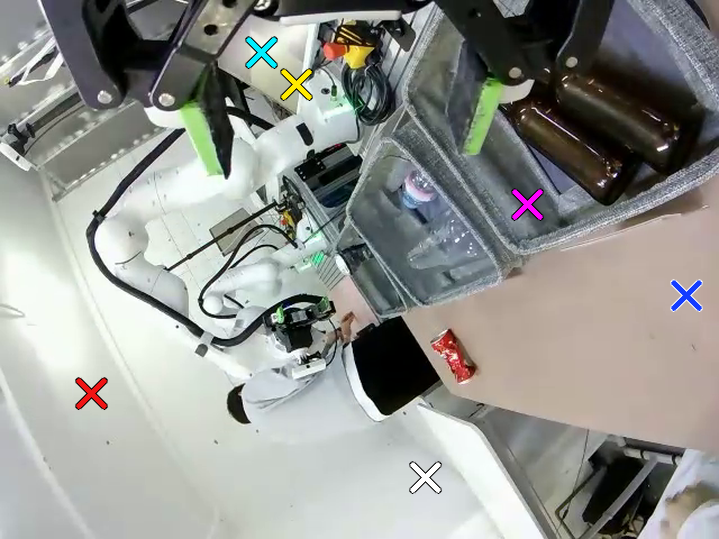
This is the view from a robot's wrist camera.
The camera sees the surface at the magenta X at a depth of 41.0 centimeters.
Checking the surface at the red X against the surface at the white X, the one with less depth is the surface at the red X.
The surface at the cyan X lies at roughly 102.6 centimeters from the camera.
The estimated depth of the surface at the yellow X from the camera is 103.3 centimeters.
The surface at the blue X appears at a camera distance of 30.1 centimeters.
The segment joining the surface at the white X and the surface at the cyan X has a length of 270.6 centimeters.
